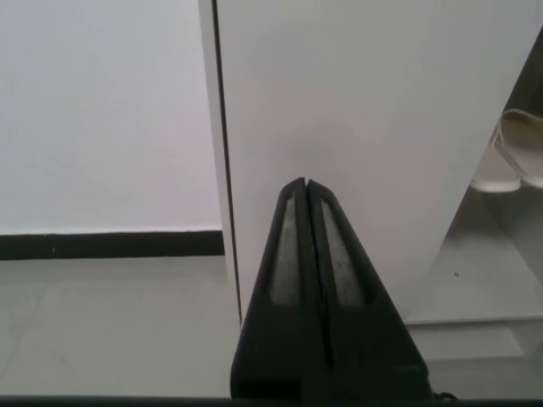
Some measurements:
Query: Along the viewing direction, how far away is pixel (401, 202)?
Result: I'd say 39.3 cm.
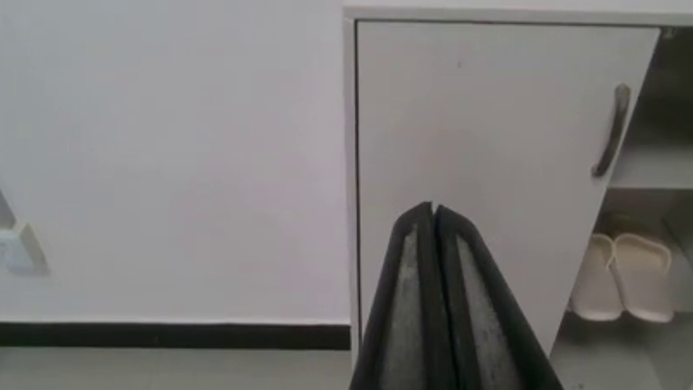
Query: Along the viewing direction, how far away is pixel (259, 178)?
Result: I'd say 94.0 cm.
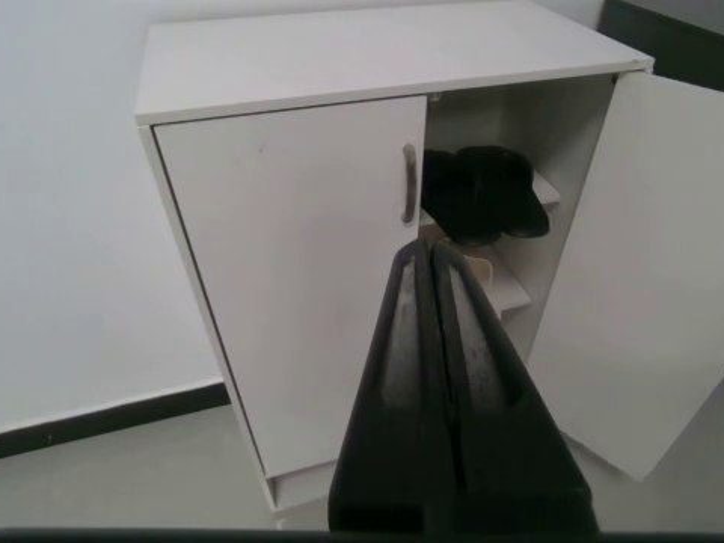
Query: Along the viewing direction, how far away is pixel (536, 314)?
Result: I'd say 84.7 cm.
